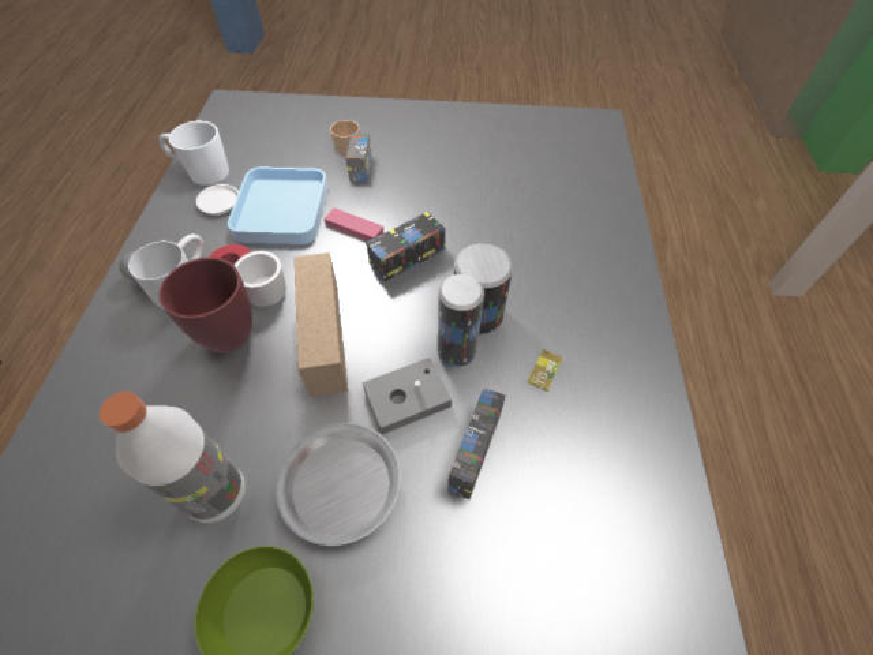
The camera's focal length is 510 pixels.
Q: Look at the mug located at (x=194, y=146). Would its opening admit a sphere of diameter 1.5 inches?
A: Yes
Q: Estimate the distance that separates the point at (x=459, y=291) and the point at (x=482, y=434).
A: 6.4 inches
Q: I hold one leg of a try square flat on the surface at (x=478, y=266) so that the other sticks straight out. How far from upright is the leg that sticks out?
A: 0 degrees
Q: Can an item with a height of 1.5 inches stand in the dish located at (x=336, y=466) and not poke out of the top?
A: No
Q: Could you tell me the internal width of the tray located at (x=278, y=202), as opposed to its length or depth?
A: 5.1 inches
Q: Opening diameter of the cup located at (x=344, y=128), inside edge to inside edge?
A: 1.9 inches
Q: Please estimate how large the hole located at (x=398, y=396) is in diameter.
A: 0.8 inches
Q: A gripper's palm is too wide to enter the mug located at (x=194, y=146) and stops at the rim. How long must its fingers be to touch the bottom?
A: 2.8 inches
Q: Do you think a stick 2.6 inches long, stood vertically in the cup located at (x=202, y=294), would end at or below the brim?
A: Yes
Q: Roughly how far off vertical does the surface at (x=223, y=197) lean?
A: 88 degrees
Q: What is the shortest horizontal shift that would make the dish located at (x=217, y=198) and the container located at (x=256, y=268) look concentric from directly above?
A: 8.6 inches
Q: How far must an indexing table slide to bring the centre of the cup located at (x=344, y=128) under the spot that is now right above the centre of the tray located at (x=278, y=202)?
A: 7.6 inches
